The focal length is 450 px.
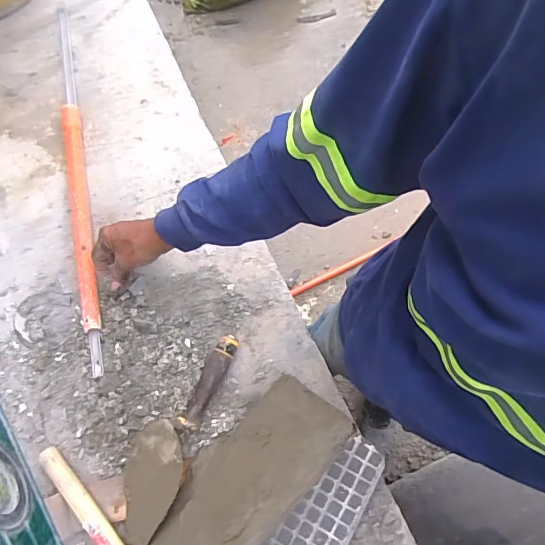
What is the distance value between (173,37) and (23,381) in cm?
145.1

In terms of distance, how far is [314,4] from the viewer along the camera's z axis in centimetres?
177.1

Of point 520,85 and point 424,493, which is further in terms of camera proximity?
point 424,493

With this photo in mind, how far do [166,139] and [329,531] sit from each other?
647 millimetres

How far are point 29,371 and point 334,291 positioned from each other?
3.264 feet

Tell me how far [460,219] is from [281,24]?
173.4 centimetres

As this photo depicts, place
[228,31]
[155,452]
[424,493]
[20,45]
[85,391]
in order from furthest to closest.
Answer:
[228,31], [424,493], [20,45], [85,391], [155,452]

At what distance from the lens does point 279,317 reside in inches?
27.13

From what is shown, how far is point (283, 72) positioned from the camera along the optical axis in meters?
1.70

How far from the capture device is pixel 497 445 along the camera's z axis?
39.1 cm

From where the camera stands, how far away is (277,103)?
5.411 feet

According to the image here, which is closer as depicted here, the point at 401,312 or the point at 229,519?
the point at 401,312

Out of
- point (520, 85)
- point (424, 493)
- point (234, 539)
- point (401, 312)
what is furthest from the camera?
point (424, 493)

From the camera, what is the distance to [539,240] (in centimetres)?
20.1

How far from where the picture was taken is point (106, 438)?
61.7 centimetres

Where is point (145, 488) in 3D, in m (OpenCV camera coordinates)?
(-0.170, 0.290, 0.571)

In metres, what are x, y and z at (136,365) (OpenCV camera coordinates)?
(-0.200, 0.138, 0.642)

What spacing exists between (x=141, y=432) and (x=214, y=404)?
0.362 ft

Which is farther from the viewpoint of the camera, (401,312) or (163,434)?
(163,434)

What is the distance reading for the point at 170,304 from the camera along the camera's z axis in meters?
0.68

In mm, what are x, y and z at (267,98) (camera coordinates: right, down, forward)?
(-21, -609, 1657)

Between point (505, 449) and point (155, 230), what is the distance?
0.45 meters

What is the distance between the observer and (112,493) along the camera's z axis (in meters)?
0.59
